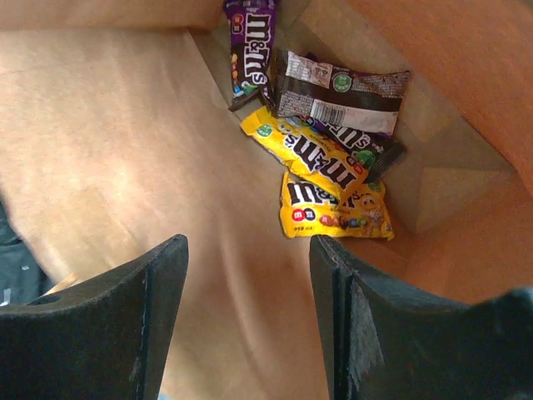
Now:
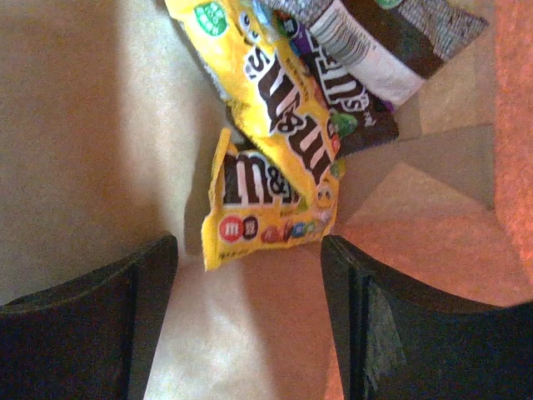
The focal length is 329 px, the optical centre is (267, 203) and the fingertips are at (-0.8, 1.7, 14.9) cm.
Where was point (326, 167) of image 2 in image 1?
[351, 180]
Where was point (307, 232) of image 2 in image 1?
[361, 224]
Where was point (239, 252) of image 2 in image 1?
[306, 227]
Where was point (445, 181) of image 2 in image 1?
[464, 167]
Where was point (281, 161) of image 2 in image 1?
[319, 182]
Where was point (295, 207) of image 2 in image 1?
[342, 207]
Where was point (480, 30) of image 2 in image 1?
[406, 75]
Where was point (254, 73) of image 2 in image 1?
[290, 145]
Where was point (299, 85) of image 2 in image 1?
[321, 144]
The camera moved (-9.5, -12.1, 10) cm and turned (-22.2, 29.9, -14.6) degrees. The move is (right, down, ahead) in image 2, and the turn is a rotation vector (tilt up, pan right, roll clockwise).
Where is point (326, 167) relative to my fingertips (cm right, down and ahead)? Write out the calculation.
In image 1: (351, 180)
Lens distortion: small
With the camera's turn undone = (351, 180) rotated by (22.2, -29.9, 14.6) degrees = (196, 41)
Parallax in x = 196 - 326 = -130 px
Pixels from centre = 196 - 267 = -71 px
Depth = (focal length * move right - pixels from centre * move ahead) / parallax = (329 * (-9.5) - (-71) * 10) / (-130) = (-3125.5 - (-710)) / (-130) = -2415.5 / (-130) = 18.6 cm
Right of the camera = (x - centre x) * depth / focal length = (326 - 267) * 18.6 / 329 = 3.3 cm
Down from the camera = (y - centre y) * depth / focal length = (167 - 203) * 18.6 / 329 = -2.0 cm
From the fingertips = (right, down, depth) - fingertips = (3.3, -2.0, 18.6) - (-0.8, 1.7, 14.9) = (4.1, -3.7, 3.7) cm
If I closed now, would that point be between the fingertips? no
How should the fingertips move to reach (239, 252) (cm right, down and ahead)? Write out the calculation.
In image 1: (306, 227)
Lens distortion: small
With the camera's turn undone = (306, 227) rotated by (22.2, -29.9, 14.6) degrees = (133, 76)
Parallax in y = 76 - 252 = -176 px
Pixels from centre = 76 - 203 = -127 px
Depth = (focal length * move down - pixels from centre * move ahead) / parallax = (329 * (-12.1) - (-127) * 10) / (-176) = (-3980.9 - (-1270)) / (-176) = -2710.9 / (-176) = 15.4 cm
Right of the camera = (x - centre x) * depth / focal length = (239 - 267) * 15.4 / 329 = -1.3 cm
Down from the camera = (y - centre y) * depth / focal length = (252 - 203) * 15.4 / 329 = 2.3 cm
From the fingertips = (right, down, depth) - fingertips = (-1.3, 2.3, 15.4) - (-0.8, 1.7, 14.9) = (-0.5, 0.6, 0.5) cm
If I closed now, would that point be between the fingertips? yes
